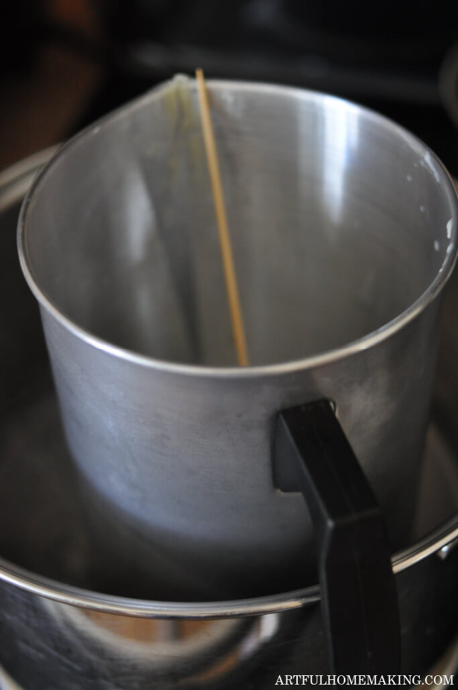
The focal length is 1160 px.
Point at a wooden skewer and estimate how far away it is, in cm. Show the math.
Pixel: (222, 223)
Edges: (198, 70), (243, 366)
Size in pixels = √((243 − 198)² + (366 − 70)²) = 299 px
Real size ≈ 12.4 cm
Depth = focal length × real size ÷ size in pixels = 1160 × 12.4 ÷ 299 = 48.1 cm
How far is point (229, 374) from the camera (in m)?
0.334
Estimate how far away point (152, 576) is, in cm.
40.8
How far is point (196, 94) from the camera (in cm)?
45.8
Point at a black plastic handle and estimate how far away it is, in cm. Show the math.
Pixel: (342, 539)
Edges: (305, 407), (379, 671)
Size in pixels = √((379 − 305)² + (671 − 407)²) = 274 px
Real size ≈ 7.9 cm
Depth = focal length × real size ÷ size in pixels = 1160 × 7.9 ÷ 274 = 33.4 cm
